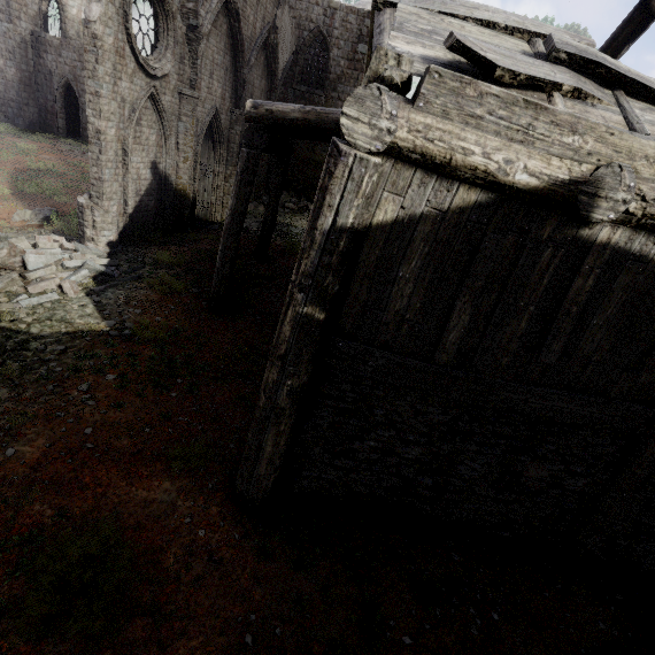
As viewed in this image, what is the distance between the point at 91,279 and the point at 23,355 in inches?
124

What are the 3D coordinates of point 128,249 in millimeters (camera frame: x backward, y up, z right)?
(-11701, 2350, -6102)

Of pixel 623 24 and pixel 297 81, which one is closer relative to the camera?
pixel 623 24

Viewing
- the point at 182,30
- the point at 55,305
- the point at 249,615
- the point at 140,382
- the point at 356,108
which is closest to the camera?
the point at 356,108

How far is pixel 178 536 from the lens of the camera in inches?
183

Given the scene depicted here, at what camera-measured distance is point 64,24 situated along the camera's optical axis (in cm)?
2853

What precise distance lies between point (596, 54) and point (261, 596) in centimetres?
736

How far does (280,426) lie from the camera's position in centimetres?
462

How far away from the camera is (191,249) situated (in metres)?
12.9

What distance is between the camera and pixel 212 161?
16613 mm

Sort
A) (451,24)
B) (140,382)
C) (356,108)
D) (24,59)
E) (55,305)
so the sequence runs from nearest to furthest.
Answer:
1. (356,108)
2. (451,24)
3. (140,382)
4. (55,305)
5. (24,59)

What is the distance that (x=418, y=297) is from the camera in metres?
4.25

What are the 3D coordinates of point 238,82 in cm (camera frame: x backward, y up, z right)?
(-1606, 1029, -371)

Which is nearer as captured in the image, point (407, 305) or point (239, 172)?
point (407, 305)

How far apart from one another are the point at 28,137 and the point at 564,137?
102ft

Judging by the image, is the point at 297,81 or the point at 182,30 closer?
the point at 182,30

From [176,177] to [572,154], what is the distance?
1353cm

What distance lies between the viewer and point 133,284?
9.86 m

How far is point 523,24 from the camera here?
469 centimetres

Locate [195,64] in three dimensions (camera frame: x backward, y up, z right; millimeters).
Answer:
(-12979, 8849, -4414)

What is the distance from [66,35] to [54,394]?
3527 cm

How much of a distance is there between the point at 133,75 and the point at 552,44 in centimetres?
1100

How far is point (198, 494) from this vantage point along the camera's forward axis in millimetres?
5191
